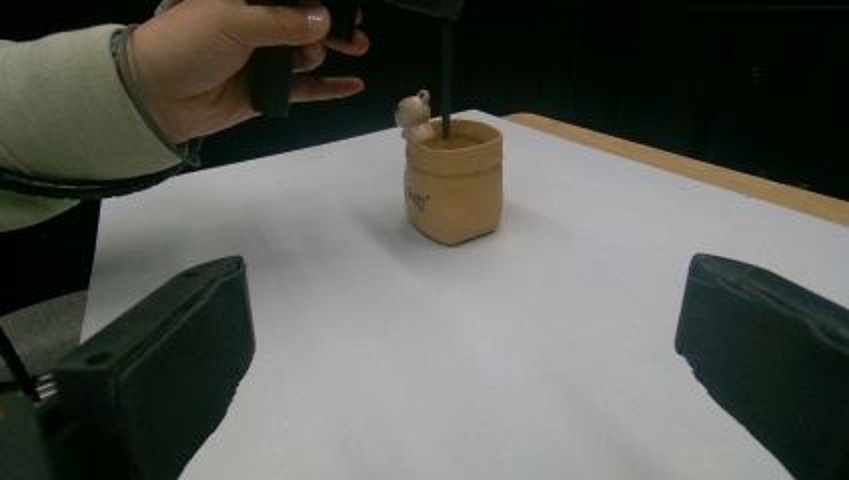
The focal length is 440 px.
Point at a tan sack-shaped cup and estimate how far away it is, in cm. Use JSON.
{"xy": [451, 175], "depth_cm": 30.4}
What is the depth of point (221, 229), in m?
0.383
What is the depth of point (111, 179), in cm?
28.5
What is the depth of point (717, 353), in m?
0.078
